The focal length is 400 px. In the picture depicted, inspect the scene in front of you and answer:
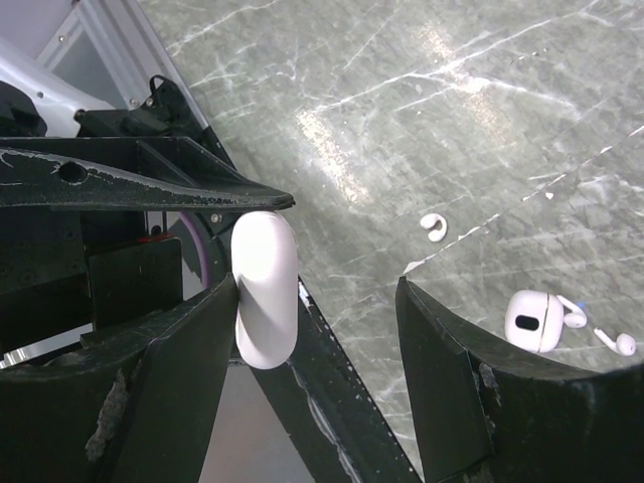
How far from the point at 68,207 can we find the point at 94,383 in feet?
0.36

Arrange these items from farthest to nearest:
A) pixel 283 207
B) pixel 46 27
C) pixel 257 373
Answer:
pixel 46 27, pixel 257 373, pixel 283 207

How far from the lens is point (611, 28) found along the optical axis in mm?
327

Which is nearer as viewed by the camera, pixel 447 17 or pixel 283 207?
pixel 283 207

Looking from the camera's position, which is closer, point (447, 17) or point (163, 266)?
point (163, 266)

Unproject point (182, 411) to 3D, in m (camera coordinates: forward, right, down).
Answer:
(0.095, -0.036, 0.042)

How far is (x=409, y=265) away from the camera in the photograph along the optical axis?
1.323 ft

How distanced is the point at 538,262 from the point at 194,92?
0.43 meters

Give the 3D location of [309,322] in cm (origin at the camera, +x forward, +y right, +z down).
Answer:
(44.7, -2.3, 9.4)

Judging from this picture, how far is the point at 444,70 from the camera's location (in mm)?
378

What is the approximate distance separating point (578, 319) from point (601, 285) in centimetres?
3.6

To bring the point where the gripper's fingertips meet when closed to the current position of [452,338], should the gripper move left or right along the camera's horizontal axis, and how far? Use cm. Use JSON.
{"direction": "right", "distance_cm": 3.3}

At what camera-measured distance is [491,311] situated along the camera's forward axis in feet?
1.24

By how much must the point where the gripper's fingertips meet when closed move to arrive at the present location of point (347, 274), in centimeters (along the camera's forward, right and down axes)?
(27.9, 2.5, 1.9)

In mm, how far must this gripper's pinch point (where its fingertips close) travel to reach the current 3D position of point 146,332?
68

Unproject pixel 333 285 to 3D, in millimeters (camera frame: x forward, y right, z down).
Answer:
(435, 5, 51)

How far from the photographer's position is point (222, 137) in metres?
0.48

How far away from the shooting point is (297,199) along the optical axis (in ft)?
1.46

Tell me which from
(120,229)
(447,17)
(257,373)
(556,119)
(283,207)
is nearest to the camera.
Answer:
(283,207)

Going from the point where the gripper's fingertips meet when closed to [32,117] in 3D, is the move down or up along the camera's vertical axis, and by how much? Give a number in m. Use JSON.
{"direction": "up", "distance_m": 0.099}

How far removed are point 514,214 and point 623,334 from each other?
13.4 centimetres

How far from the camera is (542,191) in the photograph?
13.93 inches

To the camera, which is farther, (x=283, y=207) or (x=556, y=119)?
(x=556, y=119)

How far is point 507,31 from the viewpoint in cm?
35.5

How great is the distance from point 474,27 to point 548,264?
229mm

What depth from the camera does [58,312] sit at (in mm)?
187

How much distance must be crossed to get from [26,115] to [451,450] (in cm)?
30.9
